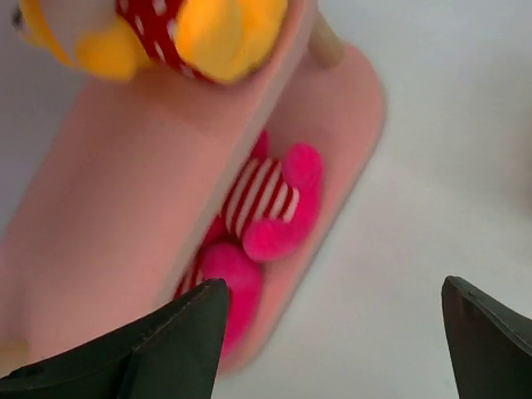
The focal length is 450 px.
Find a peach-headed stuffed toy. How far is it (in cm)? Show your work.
Location: (112, 16)
Opposite edges: (14, 20), (282, 20)
Size in the image = 282 - 14 = 268 px
Real size ≈ 16.5 cm
Depth = focal length × real size / size in the image = 450 × 16.5 / 268 = 27.7 cm
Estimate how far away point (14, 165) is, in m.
0.463
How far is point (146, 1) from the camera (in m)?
0.251
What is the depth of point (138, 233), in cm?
30.7
